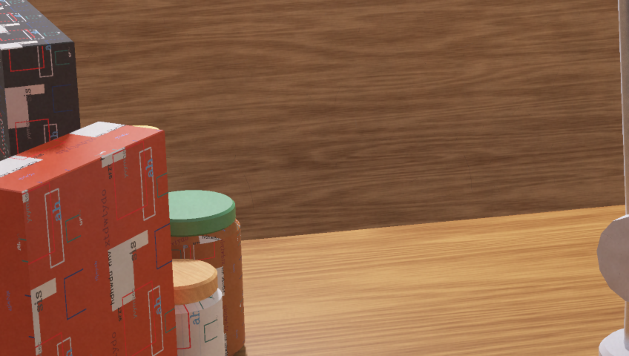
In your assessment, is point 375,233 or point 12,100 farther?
point 375,233

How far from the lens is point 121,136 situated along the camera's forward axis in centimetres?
109.7

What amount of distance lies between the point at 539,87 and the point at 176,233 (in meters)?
0.780

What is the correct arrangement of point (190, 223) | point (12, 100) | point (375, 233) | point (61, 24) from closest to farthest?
point (12, 100) → point (190, 223) → point (375, 233) → point (61, 24)

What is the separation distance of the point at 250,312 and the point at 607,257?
35.2 centimetres

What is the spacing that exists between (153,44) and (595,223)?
0.548 meters

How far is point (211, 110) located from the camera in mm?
1833

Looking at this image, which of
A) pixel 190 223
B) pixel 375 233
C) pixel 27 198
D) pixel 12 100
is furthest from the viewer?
pixel 375 233

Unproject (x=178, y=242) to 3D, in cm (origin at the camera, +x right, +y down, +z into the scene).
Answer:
(-10.8, 5.1, 124.6)

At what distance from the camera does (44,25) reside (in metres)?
1.184

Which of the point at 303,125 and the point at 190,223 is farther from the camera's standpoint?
the point at 303,125

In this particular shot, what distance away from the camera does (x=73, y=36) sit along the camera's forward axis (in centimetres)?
177.6

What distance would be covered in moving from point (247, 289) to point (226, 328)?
16.6cm

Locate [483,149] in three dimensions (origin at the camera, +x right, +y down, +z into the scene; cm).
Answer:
(20.6, -3.5, 191.7)

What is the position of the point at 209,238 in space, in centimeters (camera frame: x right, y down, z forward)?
(-8.3, 4.8, 125.1)

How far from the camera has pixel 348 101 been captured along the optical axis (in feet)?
6.116

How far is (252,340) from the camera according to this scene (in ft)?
4.371

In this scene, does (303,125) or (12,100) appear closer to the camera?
(12,100)

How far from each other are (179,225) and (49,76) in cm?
18.1

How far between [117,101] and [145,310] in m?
0.721

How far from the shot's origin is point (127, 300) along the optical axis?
1.097 m

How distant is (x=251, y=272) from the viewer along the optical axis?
1486mm

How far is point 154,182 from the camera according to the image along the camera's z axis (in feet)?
3.636
